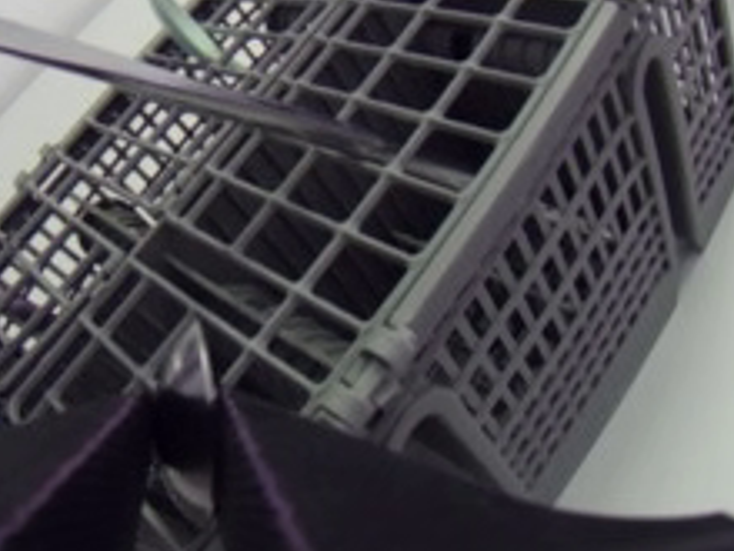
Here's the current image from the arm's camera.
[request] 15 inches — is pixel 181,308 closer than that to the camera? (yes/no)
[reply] yes
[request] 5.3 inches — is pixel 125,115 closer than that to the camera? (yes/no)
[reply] no
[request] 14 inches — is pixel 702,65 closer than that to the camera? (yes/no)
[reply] yes
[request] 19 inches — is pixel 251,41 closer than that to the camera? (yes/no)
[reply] yes
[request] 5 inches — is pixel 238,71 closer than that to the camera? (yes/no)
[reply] no
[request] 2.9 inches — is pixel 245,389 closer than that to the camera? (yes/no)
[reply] no
